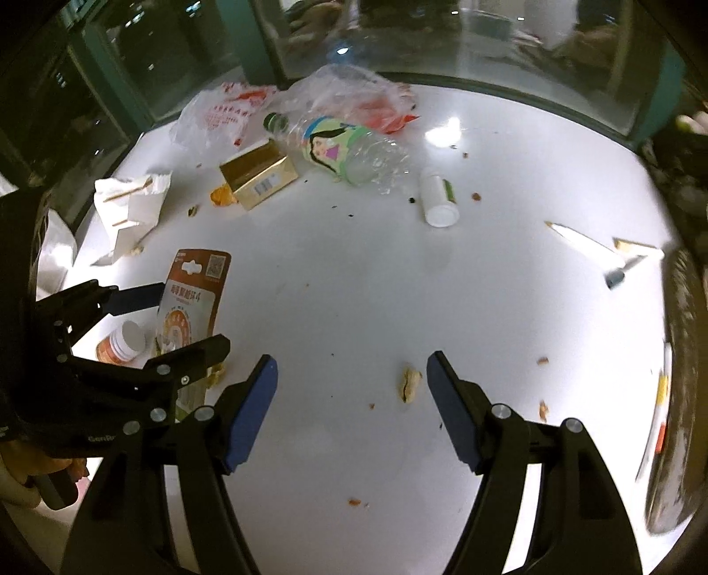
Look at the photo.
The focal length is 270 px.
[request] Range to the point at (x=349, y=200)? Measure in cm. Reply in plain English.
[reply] The point at (x=349, y=200) sits about 27.9 cm away.
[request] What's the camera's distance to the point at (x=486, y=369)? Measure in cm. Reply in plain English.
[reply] The depth is 18.9 cm.
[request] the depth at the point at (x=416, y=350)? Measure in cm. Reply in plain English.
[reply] Looks like 20.5 cm.
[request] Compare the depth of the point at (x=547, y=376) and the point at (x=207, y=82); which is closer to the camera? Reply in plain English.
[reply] The point at (x=547, y=376) is closest.
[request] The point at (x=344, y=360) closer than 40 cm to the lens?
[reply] Yep
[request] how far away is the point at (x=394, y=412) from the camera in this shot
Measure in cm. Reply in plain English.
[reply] Looks like 18.8 cm.
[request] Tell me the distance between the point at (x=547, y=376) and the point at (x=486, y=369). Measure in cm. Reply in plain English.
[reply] ~6.0 cm
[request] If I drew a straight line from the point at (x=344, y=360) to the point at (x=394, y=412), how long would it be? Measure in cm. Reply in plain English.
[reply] It comes to 5.7 cm.
